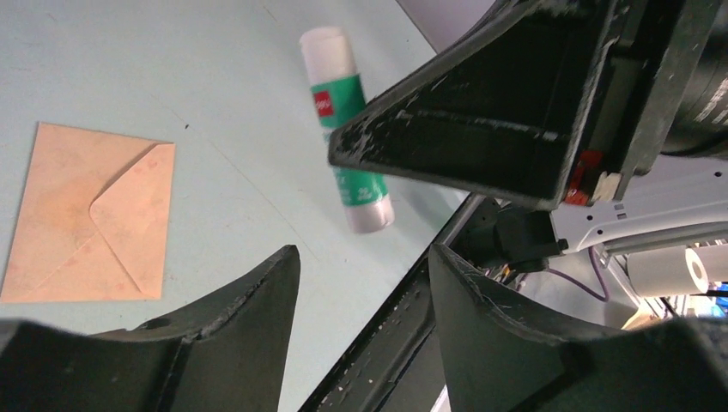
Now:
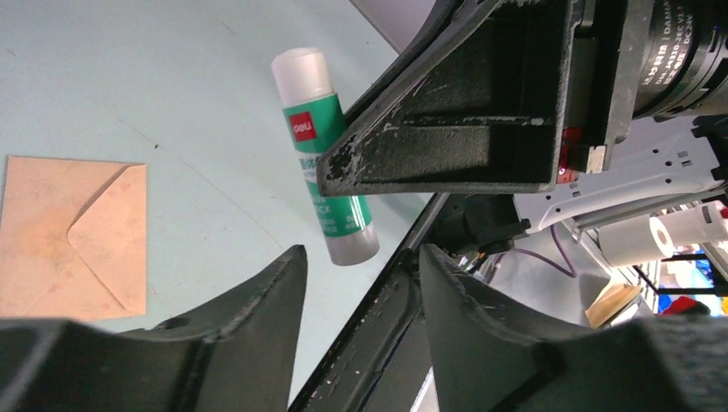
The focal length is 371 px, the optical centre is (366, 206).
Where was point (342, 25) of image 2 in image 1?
[383, 20]
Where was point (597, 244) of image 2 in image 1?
[625, 272]
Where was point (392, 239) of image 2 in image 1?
[416, 245]
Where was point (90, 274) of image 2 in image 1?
[109, 251]
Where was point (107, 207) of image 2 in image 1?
[132, 184]
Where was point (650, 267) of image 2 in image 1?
[678, 300]
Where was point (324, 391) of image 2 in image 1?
[334, 398]
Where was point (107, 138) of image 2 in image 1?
[138, 113]
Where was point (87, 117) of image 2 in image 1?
[121, 90]
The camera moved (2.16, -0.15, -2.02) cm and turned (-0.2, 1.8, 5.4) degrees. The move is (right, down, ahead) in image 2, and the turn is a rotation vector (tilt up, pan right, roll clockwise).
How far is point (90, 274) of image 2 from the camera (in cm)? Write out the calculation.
Match in image 1: (109, 251)
Lens distortion: small
Without the rotation = (109, 251) rotated by (0.2, -1.8, -5.4) degrees = (97, 276)
Shift in x = 97 - 90 = 7 px, too small to triangulate
Depth ≈ 34.8 cm
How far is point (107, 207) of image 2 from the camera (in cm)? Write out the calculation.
Match in image 1: (132, 184)
Lens distortion: small
Without the rotation = (132, 184) rotated by (0.2, -1.8, -5.4) degrees = (114, 205)
Shift in x = 114 - 107 = 7 px, too small to triangulate
Depth ≈ 37.1 cm
